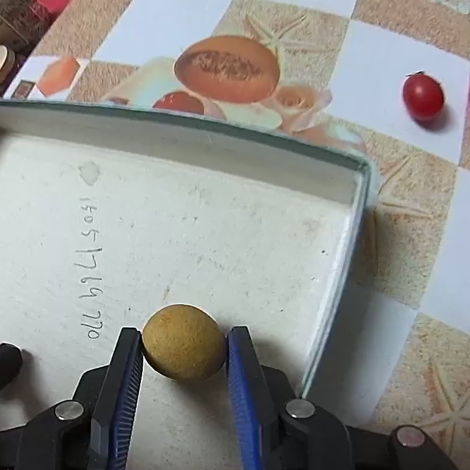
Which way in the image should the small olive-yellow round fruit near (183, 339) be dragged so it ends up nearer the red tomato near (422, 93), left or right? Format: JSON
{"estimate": "right"}
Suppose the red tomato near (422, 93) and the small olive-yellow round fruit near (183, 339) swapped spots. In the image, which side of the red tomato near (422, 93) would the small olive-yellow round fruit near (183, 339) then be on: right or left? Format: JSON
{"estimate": "right"}
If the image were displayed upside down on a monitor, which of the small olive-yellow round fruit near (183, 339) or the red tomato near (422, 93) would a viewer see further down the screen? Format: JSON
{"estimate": "the red tomato"}
